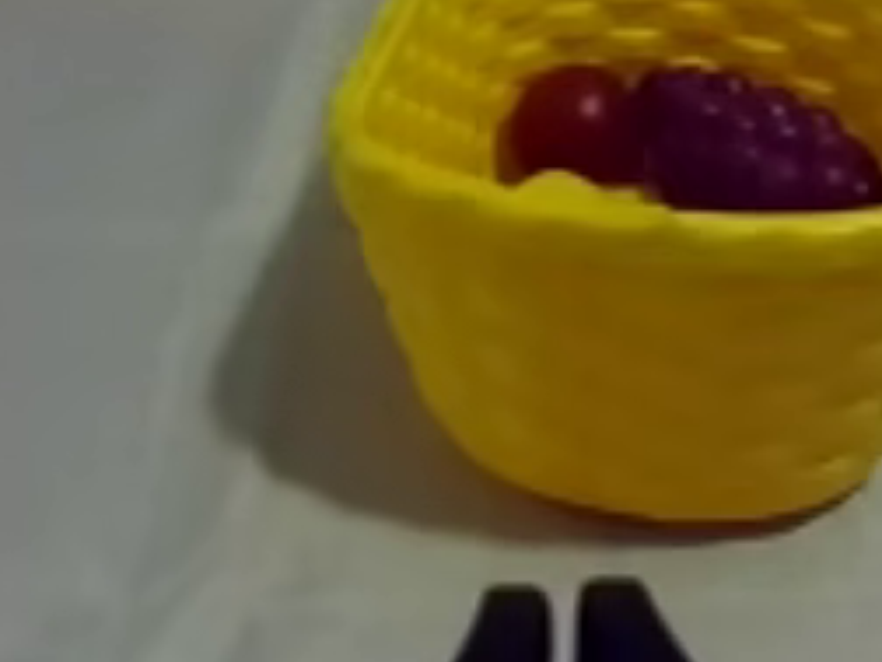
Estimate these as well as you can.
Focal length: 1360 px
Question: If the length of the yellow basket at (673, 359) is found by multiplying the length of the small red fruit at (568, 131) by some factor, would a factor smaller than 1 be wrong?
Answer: yes

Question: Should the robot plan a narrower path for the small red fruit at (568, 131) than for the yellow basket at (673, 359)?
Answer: yes

